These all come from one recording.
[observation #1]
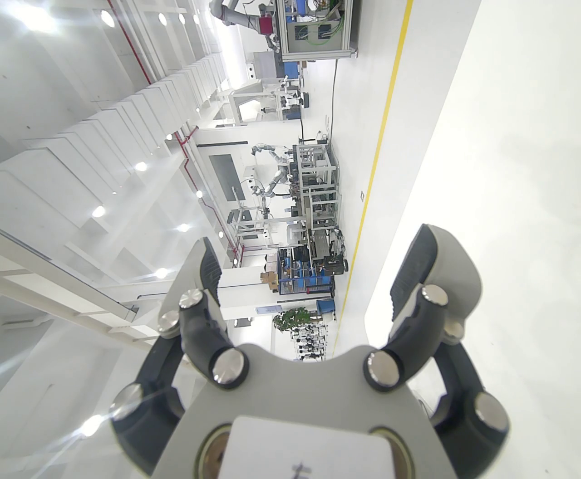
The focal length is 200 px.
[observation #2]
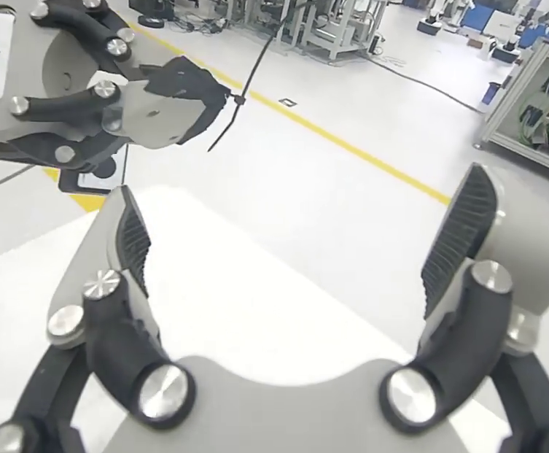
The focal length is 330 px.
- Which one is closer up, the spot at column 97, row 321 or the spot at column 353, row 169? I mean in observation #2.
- the spot at column 97, row 321
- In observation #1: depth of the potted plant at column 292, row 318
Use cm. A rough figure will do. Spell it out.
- five hundred eighty-six centimetres
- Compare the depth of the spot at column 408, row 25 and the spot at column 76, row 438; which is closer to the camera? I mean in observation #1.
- the spot at column 408, row 25
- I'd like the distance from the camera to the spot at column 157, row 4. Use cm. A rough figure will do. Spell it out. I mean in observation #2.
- three hundred one centimetres
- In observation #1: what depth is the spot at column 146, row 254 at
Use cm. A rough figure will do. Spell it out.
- four hundred seventy-three centimetres
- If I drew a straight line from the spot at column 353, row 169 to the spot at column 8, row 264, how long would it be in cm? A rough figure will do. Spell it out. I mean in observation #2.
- one hundred eighty-five centimetres
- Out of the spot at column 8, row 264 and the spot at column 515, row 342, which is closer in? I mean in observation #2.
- the spot at column 515, row 342
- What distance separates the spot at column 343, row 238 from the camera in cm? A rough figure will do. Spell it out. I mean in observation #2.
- one hundred fifty-six centimetres
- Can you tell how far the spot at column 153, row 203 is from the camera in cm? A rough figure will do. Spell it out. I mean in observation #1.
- four hundred forty-seven centimetres
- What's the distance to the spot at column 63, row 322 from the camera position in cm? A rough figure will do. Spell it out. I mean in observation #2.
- eight centimetres
